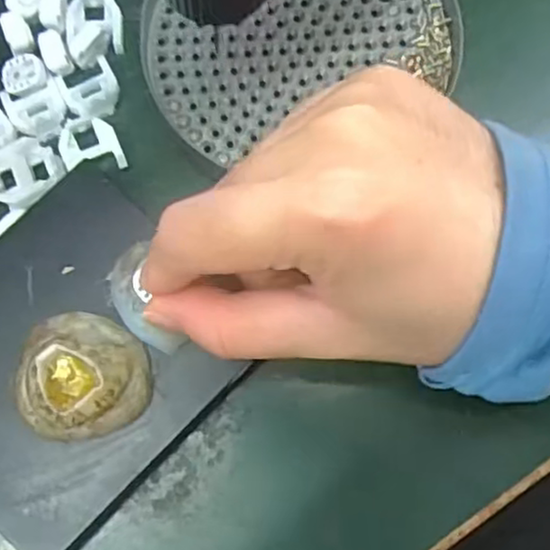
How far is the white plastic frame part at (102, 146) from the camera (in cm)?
25.8
